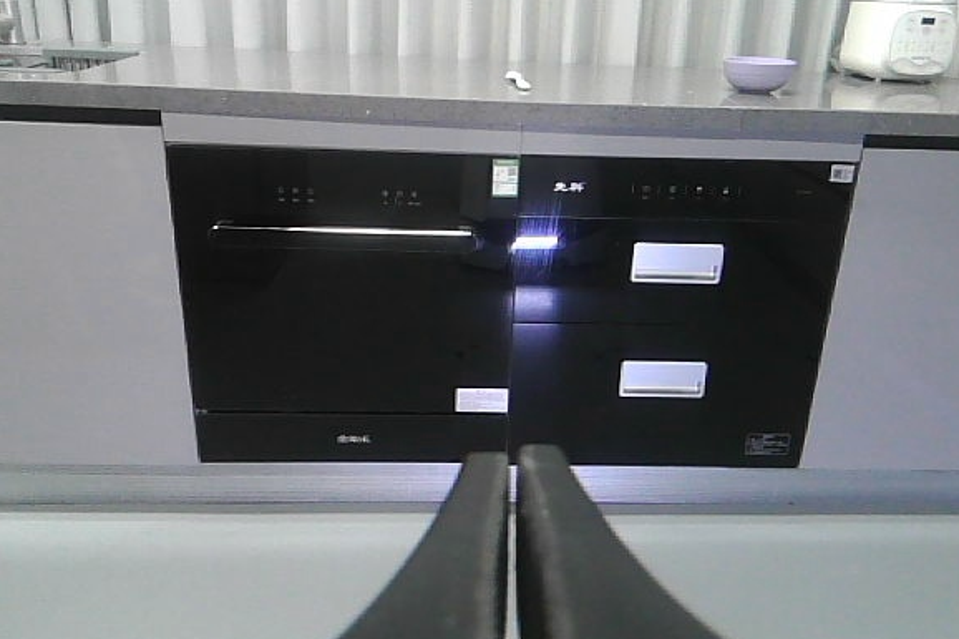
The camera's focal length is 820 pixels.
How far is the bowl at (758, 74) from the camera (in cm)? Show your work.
Physical size ≈ 11.6 cm
Edge pixels: (725, 74), (792, 74)
Size in the image = 792 - 725 = 67 px
Depth = focal length × physical size / size in the image = 820 × 11.6 / 67 = 142.0 cm
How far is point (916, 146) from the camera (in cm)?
139.9
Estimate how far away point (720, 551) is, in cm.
156.5
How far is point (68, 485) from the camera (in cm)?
160.0
